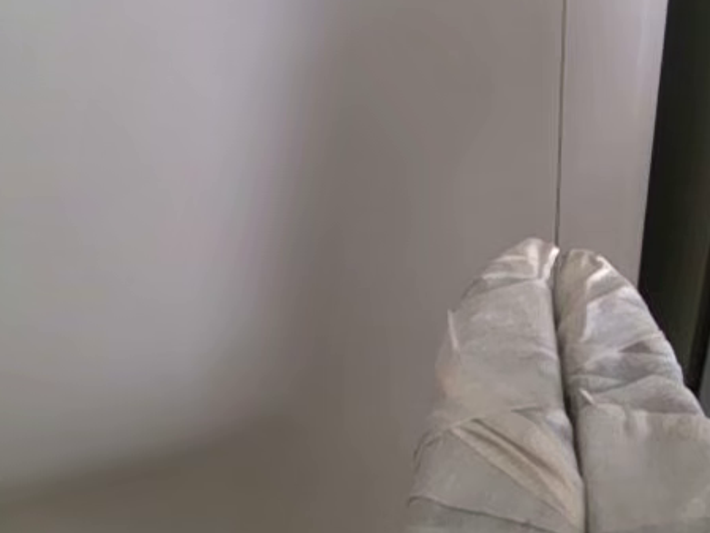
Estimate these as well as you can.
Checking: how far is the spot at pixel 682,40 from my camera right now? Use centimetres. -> Roughly 60.5 cm.
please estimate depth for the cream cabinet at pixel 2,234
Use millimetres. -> Roughly 466 mm.
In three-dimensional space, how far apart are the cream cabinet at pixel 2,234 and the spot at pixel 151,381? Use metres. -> Roughly 0.121 m.
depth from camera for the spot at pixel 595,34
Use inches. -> Roughly 21.4 in.
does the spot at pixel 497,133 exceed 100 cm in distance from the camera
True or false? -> False.
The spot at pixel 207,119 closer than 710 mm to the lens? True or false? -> True.
